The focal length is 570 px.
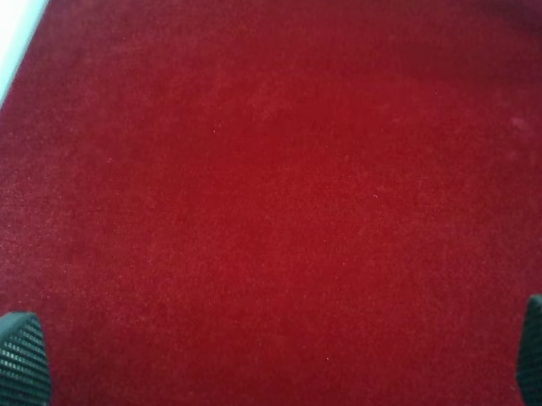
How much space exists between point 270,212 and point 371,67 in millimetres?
178

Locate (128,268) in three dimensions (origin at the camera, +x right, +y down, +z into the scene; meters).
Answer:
(-0.098, 0.046, 0.396)

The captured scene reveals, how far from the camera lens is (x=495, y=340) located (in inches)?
14.59

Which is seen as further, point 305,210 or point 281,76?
point 281,76

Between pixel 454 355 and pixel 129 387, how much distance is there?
20.3cm

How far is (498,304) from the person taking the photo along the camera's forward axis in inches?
15.15

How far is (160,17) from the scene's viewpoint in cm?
54.6

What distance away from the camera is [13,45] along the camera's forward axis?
51.8 cm

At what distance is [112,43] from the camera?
20.65 inches

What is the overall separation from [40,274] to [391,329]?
9.40 inches

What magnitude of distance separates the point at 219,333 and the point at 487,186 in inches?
9.10

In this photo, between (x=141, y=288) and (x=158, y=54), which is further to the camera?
(x=158, y=54)

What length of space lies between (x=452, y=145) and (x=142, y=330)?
276 mm

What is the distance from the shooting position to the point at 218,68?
508 mm

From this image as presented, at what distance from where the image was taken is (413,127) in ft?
1.550

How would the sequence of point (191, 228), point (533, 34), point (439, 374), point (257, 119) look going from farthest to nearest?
point (533, 34) > point (257, 119) > point (191, 228) > point (439, 374)

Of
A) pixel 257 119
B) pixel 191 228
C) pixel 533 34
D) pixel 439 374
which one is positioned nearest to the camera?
pixel 439 374

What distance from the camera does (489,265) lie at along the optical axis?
15.80 inches

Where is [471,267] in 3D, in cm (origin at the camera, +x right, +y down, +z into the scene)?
(13.9, 4.5, 40.0)

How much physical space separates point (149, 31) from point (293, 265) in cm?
27.5

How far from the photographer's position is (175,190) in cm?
43.3

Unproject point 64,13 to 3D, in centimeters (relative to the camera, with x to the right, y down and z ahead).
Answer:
(-19.5, -17.9, 54.8)

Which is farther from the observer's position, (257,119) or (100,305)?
(257,119)
